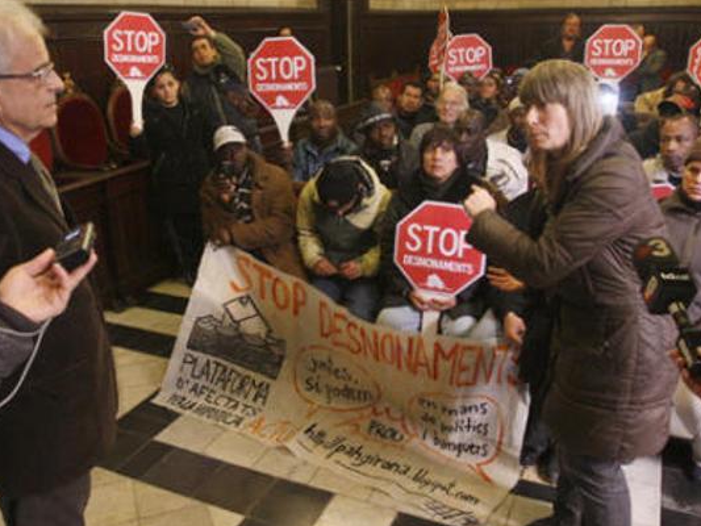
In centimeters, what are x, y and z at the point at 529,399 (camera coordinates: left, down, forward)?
(-74, 56, 268)

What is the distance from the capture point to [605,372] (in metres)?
1.85

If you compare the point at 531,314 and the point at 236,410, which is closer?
the point at 531,314

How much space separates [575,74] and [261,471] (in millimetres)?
2079

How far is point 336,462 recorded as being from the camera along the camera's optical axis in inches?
113

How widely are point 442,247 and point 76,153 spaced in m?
3.08

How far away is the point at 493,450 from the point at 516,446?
0.31ft

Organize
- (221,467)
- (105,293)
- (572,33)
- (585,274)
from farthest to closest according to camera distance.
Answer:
(572,33) > (105,293) > (221,467) > (585,274)

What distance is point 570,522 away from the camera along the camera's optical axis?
7.80 ft

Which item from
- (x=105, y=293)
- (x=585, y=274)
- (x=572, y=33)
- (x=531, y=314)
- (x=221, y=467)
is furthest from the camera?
(x=572, y=33)

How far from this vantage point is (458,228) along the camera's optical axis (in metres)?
2.74

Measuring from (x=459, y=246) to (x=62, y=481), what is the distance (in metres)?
1.78

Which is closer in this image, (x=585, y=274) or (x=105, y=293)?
(x=585, y=274)

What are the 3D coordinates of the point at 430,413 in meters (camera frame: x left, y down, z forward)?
(-0.35, 0.66, 2.86)

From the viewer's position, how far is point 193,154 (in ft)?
14.9

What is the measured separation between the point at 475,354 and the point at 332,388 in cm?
76

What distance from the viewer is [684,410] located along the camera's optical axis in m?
2.78

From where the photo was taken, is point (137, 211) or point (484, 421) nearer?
point (484, 421)

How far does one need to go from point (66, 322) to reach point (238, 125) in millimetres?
3288

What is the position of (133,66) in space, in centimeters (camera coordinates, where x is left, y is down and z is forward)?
(148, -134, 434)

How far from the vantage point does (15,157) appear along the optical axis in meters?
1.51

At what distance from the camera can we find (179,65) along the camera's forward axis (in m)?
6.22

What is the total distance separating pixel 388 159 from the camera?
427cm
